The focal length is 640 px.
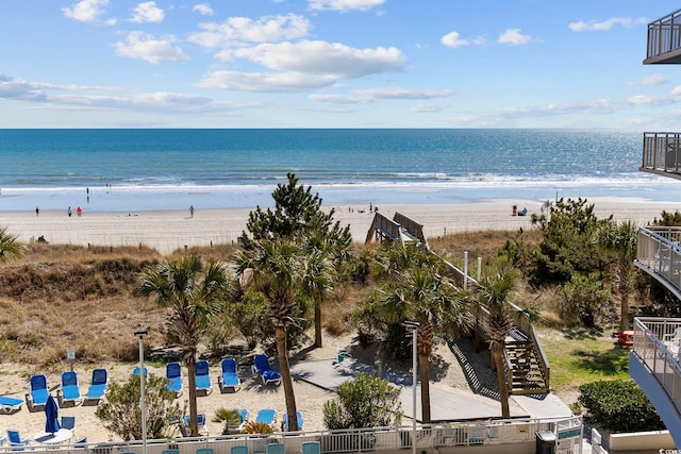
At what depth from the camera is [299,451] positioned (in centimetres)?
1410

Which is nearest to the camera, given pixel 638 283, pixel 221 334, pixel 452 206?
pixel 221 334

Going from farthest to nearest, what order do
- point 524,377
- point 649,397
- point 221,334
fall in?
point 221,334
point 524,377
point 649,397

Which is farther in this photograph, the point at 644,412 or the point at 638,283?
the point at 638,283

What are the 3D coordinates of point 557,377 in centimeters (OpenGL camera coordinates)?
(688, -480, -2050)

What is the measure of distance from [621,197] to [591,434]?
201ft

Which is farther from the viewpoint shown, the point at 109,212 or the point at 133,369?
the point at 109,212

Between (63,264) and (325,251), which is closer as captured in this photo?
(325,251)

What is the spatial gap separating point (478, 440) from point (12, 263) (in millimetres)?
25518

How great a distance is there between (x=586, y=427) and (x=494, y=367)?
188 inches

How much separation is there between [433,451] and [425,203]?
5204cm

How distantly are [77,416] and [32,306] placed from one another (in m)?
11.9

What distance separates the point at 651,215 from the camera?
56.7 metres

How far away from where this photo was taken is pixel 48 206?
62.4 m

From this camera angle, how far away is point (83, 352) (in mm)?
23328

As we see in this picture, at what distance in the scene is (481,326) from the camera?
22266mm

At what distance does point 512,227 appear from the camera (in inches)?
1989

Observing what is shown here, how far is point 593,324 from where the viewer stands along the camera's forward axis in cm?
2616

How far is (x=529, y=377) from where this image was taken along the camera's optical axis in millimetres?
19719

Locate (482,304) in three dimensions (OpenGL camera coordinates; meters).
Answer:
(3.46, -1.89, -15.70)

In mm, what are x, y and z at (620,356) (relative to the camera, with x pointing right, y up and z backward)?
(9749, -4514, -22422)

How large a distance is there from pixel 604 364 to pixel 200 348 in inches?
571

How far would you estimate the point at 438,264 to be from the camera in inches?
814
